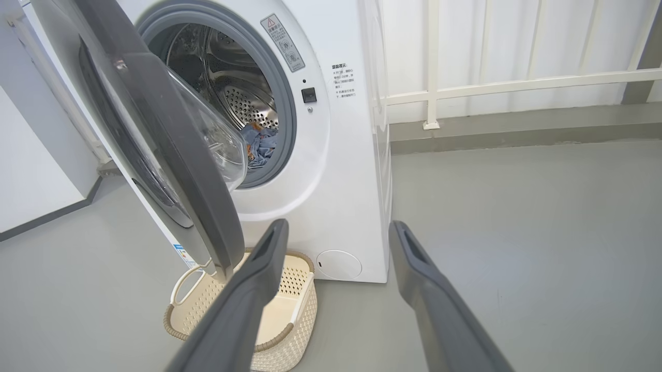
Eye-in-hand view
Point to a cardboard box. I can't find the cardboard box in this picture.
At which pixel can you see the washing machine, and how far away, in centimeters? column 351, row 181, 44.1 cm
